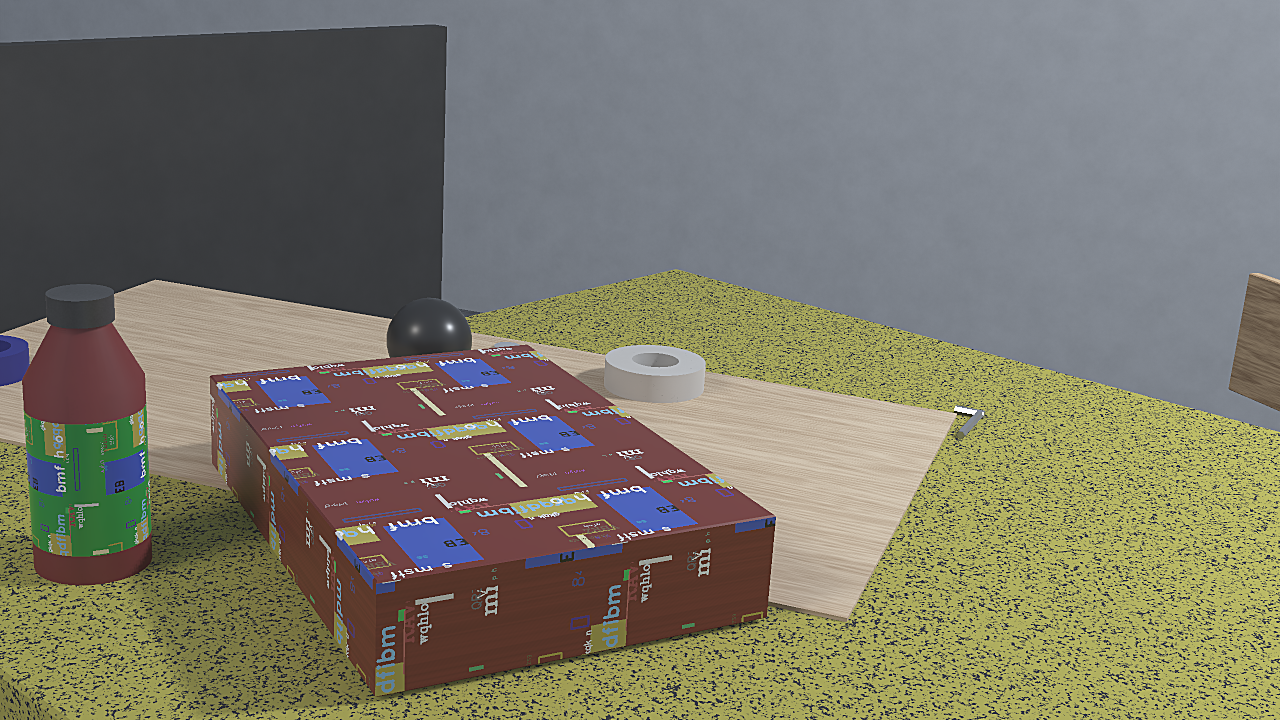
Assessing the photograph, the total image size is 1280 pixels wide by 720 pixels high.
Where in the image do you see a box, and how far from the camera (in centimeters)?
(482,513), 70.3 centimeters

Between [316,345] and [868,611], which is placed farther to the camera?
[316,345]

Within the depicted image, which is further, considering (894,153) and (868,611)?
(894,153)

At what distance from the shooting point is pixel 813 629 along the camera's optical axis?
735 mm

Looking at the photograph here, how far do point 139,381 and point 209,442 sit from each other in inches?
7.42

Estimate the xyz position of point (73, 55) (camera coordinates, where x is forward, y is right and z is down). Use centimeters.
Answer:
(125.1, -45.7, -24.6)

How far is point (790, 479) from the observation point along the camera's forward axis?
0.91 meters

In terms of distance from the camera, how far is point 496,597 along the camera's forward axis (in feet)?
2.17

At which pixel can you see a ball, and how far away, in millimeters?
[428, 329], 1006 millimeters

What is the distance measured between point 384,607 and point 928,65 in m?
2.66

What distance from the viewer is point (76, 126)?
126.8cm

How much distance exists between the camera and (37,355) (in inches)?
28.20

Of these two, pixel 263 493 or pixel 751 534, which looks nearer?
pixel 751 534

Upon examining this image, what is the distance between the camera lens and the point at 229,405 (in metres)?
0.83

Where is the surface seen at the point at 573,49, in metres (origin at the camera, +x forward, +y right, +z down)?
(3.379, -0.145, -0.677)

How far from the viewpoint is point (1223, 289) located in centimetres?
302.3

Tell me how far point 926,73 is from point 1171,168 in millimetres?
511

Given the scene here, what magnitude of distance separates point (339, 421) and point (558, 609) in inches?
7.54

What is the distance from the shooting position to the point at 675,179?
11.067 feet
